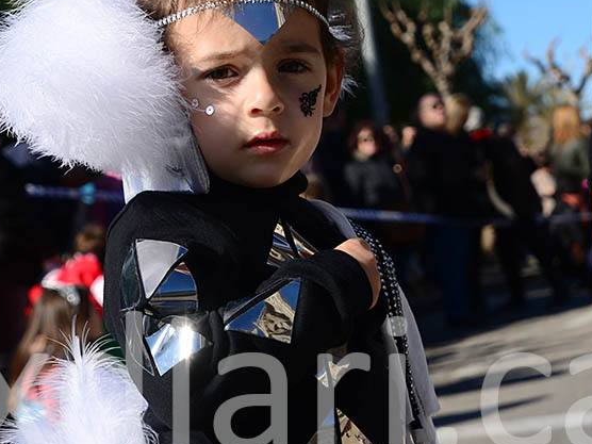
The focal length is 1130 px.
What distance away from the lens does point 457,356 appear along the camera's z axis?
7.35m

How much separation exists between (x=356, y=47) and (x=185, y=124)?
0.45 metres

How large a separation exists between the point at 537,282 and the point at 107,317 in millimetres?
11912

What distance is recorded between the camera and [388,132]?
1078 centimetres

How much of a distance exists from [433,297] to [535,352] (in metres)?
4.49

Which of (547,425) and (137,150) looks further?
(547,425)

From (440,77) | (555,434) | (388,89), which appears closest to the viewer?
(555,434)

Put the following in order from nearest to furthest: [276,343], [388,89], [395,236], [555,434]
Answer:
[276,343] → [555,434] → [395,236] → [388,89]

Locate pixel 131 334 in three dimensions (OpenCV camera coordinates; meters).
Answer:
(-0.26, 0.18, 1.77)

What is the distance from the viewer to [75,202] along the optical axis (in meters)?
6.43

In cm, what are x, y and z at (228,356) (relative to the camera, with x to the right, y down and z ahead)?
(-10, 20, 171)

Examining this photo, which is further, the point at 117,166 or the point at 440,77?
the point at 440,77

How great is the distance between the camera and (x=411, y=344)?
6.99 ft

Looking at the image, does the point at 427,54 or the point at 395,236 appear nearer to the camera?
the point at 395,236

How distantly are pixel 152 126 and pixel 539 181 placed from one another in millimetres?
11567

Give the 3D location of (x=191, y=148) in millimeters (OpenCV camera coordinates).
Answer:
(-177, -124, 1903)

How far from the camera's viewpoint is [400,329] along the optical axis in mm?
2039

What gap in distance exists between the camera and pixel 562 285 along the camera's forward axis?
33.9 feet

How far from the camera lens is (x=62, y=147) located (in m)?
1.89

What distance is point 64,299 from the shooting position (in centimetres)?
471

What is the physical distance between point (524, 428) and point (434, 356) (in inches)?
110

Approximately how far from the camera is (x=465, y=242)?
9.21 metres

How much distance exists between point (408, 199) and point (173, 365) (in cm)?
739
